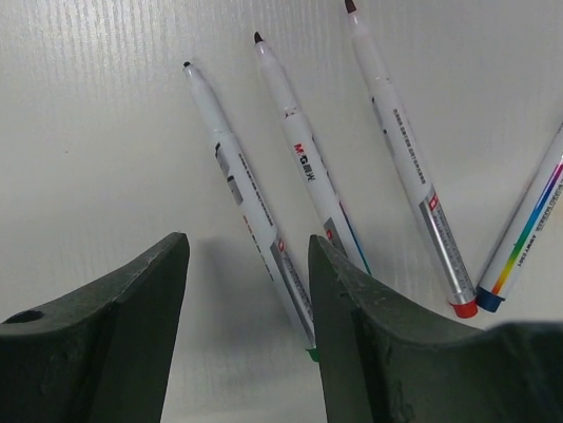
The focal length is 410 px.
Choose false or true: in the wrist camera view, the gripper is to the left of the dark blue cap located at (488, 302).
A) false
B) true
B
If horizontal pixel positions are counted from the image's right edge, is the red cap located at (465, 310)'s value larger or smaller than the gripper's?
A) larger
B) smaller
B
